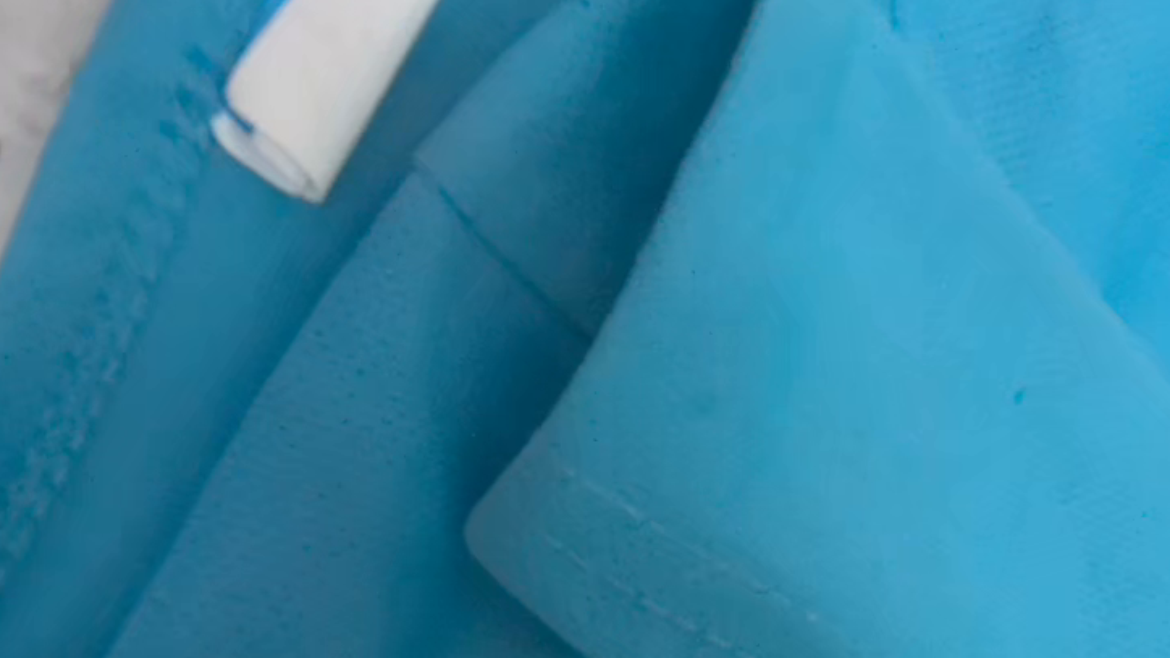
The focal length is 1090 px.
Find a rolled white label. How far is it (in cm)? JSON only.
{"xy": [340, 54], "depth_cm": 11.0}
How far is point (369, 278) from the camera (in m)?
0.110
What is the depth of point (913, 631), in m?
0.133
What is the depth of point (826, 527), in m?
0.126
